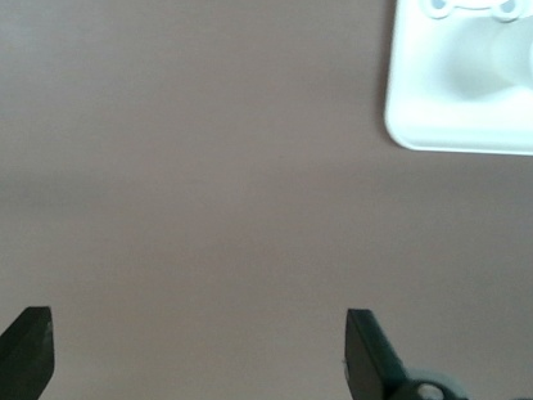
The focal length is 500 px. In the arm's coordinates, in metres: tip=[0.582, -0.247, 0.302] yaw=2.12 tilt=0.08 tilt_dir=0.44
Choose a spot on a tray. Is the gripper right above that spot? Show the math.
Tray: pixel (432, 103)
Where the gripper would land: (222, 158)
Error right in the picture ~ 0.193 m
Error up in the picture ~ 0.047 m
Picture right, in the arm's axes = (cos(yaw), sin(yaw)) = (cos(2.12), sin(2.12)) = (-0.522, 0.853)
Picture up, in the arm's axes = (-sin(yaw), cos(yaw)) = (-0.853, -0.522)
Move = error right * picture right + error up * picture up = 0.193 * (-0.522, 0.853) + 0.047 * (-0.853, -0.522) = (-0.141, 0.140) m
Goal = tip + move = (0.582, -0.247) + (-0.141, 0.140) = (0.441, -0.107) m
Length of the move = sqrt((-0.141)**2 + 0.140**2) = 0.199 m
Lined up (within 0.02 m)? 0.199 >= 0.02, so no
